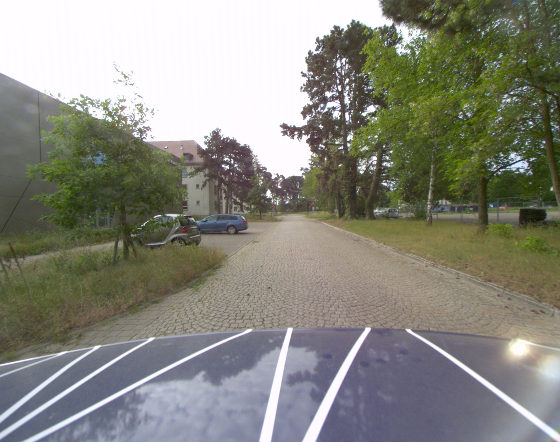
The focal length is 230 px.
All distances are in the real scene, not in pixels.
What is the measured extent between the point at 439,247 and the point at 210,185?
4694 centimetres

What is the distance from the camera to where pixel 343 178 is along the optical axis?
796 inches

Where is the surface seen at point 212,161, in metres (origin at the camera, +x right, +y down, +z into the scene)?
(-12.13, -10.82, 41.93)

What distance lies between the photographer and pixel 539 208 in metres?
11.9

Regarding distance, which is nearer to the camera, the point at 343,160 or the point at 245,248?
the point at 245,248

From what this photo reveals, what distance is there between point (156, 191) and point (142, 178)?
702mm

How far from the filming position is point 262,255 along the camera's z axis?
9.19m

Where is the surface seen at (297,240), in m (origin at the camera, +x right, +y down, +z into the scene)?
(1.03, 1.09, 13.00)

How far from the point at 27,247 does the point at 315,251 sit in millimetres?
11063

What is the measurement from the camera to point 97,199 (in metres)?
5.89

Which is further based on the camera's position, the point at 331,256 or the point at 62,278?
the point at 331,256

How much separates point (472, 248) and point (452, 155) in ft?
12.3

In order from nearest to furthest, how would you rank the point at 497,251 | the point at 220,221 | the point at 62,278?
the point at 62,278
the point at 497,251
the point at 220,221

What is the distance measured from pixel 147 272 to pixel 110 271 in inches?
77.9

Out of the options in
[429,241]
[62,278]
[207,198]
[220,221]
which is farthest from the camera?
[207,198]

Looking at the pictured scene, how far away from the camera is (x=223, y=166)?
51581mm

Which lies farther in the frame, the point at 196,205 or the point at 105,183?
the point at 196,205

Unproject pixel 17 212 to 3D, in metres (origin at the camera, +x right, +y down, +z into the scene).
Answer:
(-16.46, -0.53, 15.30)

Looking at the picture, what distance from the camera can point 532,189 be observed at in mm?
7977

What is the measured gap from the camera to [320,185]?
90.2 ft

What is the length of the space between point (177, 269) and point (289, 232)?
1267 centimetres

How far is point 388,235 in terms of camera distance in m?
11.6

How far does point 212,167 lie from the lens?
43.4m
